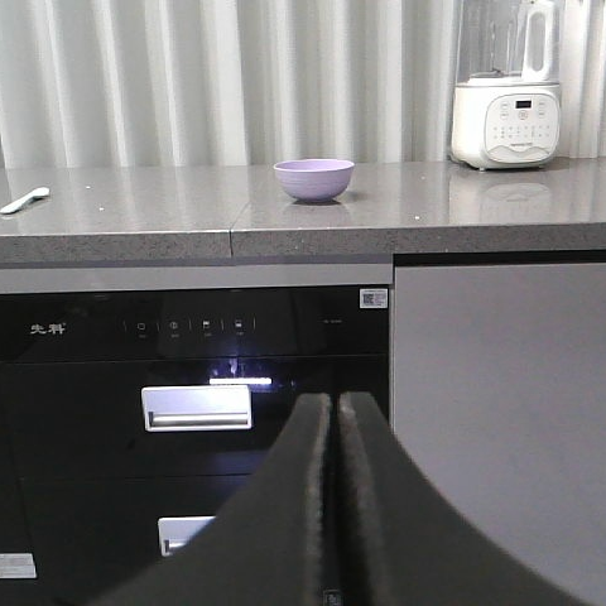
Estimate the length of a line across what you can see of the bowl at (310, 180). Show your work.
Physical size ≈ 11.4 cm
Opposite edges: (278, 180), (350, 180)
Apparent size = 350 - 278 = 72 px
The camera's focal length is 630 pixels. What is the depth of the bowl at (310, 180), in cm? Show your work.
Depth = focal length · physical size / apparent size = 630 · 11.4 / 72 = 99.8 cm
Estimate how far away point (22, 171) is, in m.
1.411
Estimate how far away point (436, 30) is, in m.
1.375
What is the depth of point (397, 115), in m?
1.417
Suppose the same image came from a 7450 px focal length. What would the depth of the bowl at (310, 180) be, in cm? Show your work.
Depth = focal length · physical size / apparent size = 7450 · 11.4 / 72 = 1179.6 cm
